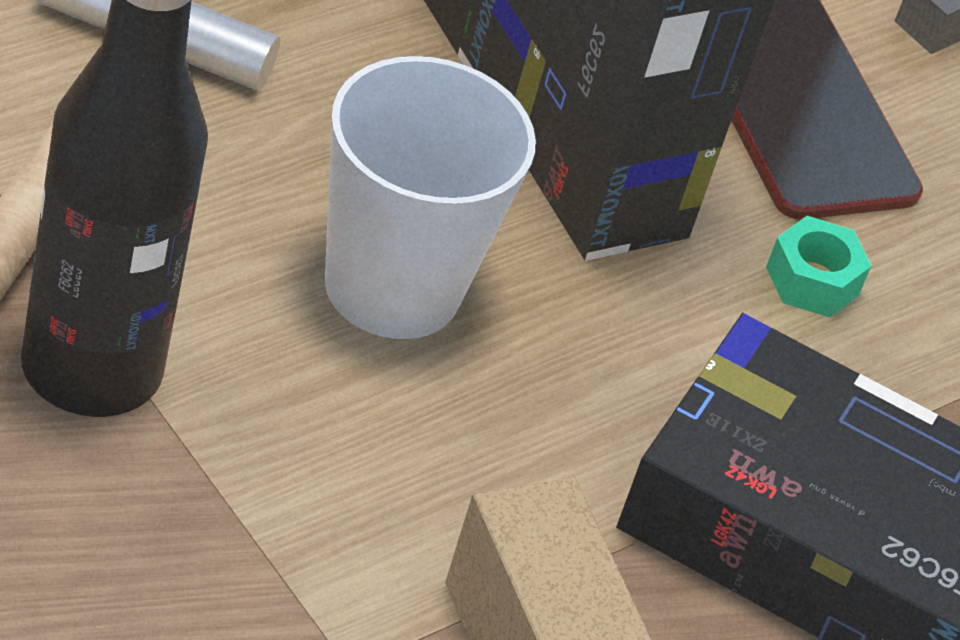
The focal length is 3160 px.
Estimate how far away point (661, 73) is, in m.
1.336
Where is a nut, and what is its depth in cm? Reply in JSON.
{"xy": [822, 251], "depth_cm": 143.9}
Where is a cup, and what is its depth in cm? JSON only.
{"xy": [428, 149], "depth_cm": 136.7}
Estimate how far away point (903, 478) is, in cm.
130.1
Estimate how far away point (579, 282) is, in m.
1.407
